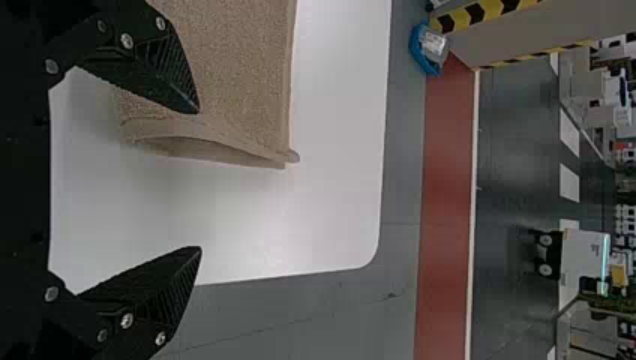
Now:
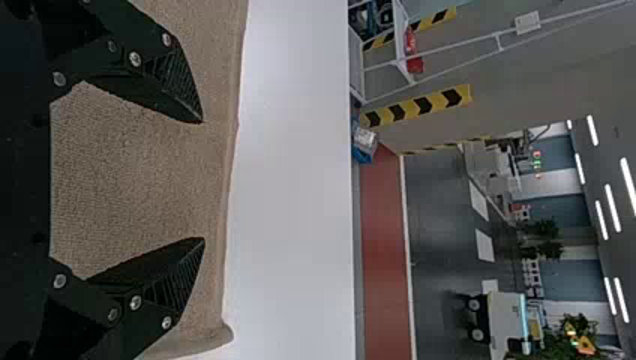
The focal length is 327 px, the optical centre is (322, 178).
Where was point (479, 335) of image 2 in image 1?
[547, 270]
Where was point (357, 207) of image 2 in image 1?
[421, 122]
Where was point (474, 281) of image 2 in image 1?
[551, 219]
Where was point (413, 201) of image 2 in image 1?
[486, 124]
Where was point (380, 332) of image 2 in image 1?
[436, 247]
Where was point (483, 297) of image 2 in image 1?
[558, 234]
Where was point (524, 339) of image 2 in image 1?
[600, 279]
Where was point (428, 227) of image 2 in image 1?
[501, 154]
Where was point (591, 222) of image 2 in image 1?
out of view
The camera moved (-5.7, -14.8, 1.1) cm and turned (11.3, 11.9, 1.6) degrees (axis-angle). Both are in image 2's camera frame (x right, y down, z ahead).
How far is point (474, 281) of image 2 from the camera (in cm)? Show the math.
Match in image 1: (551, 219)
Lens distortion: small
With the camera's turn undone = (551, 219) rotated by (-11.3, -11.9, -1.6) degrees = (470, 273)
Disparity in y = 273 - 281 = -8 px, too small to triangulate
Depth: about 532.7 cm
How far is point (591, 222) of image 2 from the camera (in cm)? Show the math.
Match in image 1: out of view, so can't triangulate
Depth: about 1139.5 cm
